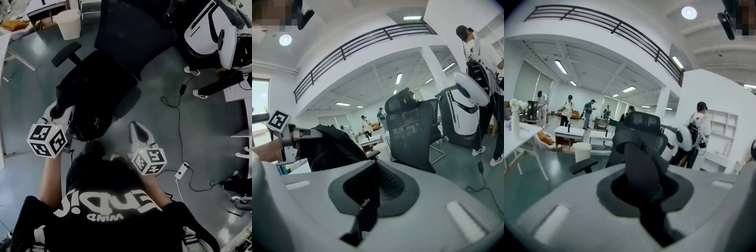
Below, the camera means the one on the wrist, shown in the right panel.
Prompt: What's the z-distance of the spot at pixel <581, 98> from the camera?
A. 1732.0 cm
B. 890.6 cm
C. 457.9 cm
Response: C. 457.9 cm

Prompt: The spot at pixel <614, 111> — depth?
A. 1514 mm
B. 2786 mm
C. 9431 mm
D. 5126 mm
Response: D. 5126 mm

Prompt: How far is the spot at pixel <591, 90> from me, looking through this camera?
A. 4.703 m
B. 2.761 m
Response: A. 4.703 m

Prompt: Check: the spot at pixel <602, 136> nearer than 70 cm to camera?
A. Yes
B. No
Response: B. No

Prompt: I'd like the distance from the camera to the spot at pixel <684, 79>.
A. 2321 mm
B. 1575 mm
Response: A. 2321 mm

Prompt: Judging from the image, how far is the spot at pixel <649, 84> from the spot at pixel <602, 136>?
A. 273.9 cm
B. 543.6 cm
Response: A. 273.9 cm

